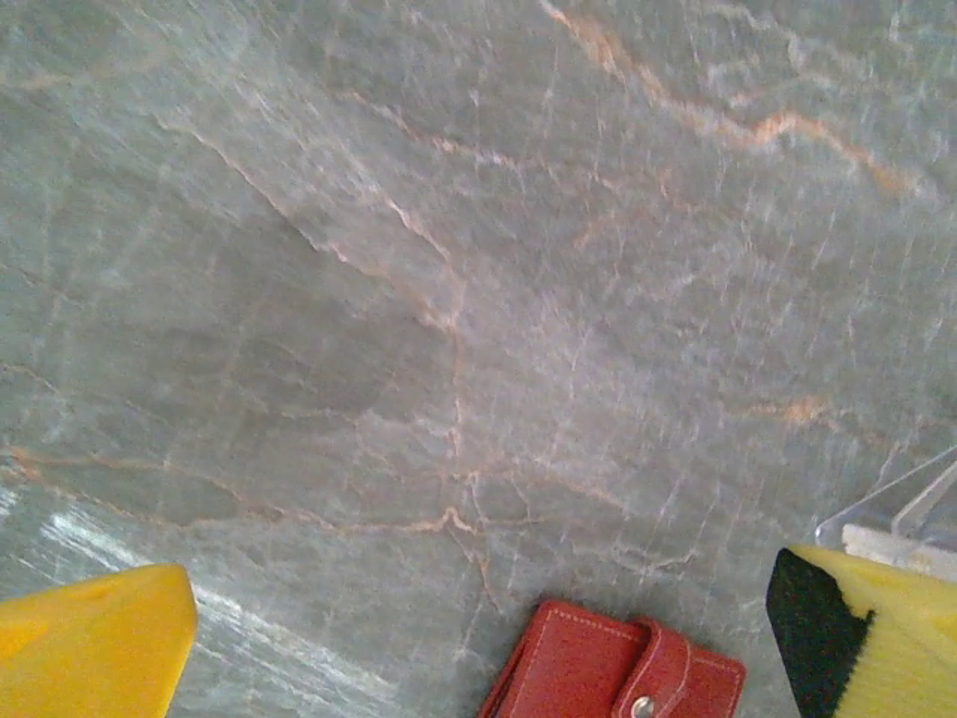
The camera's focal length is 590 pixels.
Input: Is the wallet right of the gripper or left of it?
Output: Right
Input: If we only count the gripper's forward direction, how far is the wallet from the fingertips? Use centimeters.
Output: Approximately 7.5 centimetres
